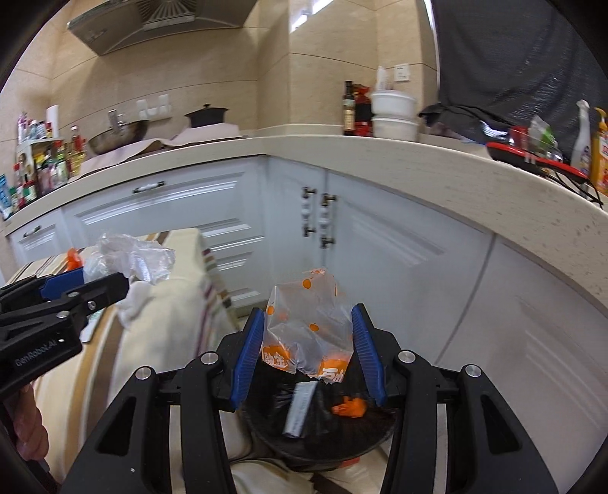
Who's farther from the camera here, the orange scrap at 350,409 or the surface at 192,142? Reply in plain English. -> The farther one is the surface at 192,142.
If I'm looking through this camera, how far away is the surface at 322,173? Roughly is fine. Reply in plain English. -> I'd estimate 45 centimeters.
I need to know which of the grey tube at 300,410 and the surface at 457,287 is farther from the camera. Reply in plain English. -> The grey tube at 300,410 is more distant.
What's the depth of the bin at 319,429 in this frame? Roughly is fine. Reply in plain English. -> About 33 centimeters.
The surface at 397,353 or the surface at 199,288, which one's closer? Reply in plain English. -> The closer one is the surface at 397,353.
